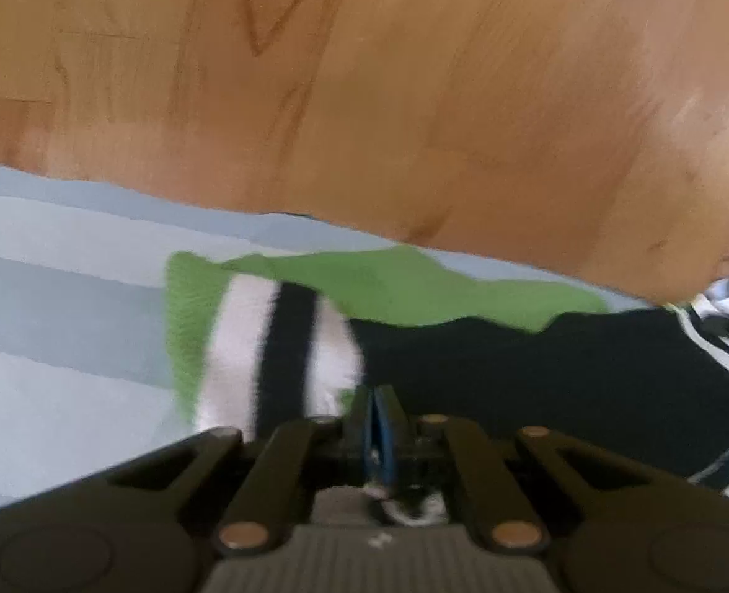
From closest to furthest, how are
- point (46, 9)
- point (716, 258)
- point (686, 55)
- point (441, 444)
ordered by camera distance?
point (441, 444)
point (46, 9)
point (686, 55)
point (716, 258)

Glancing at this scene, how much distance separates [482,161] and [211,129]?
0.179 metres

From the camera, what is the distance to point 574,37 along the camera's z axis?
9.82 inches

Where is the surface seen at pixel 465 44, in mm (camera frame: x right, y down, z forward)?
(61, -155, 249)

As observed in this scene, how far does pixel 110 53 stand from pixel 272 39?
0.100 metres

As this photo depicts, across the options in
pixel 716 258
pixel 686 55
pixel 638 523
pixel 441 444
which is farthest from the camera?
pixel 716 258

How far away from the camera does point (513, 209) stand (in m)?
0.325

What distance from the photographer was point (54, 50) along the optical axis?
8.11 inches

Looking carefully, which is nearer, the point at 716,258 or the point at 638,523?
the point at 638,523

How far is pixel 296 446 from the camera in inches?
3.59

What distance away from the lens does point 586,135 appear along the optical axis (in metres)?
0.296

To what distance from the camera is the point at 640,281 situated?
1.263ft

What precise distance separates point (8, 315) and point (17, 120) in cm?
15.7

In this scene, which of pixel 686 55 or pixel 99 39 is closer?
pixel 99 39

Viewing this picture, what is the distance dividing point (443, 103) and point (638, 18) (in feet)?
0.542

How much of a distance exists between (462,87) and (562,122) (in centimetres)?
8.1

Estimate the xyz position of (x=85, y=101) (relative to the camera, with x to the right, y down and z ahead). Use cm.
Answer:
(-17.5, -12.0, 23.2)

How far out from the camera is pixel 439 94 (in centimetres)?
26.8

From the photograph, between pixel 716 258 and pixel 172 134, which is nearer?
pixel 172 134

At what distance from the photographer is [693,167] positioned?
32.0 centimetres

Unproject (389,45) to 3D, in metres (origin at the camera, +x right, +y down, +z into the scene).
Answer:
(0.014, -0.148, 0.245)

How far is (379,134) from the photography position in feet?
0.916

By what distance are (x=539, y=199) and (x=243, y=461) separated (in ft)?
0.986
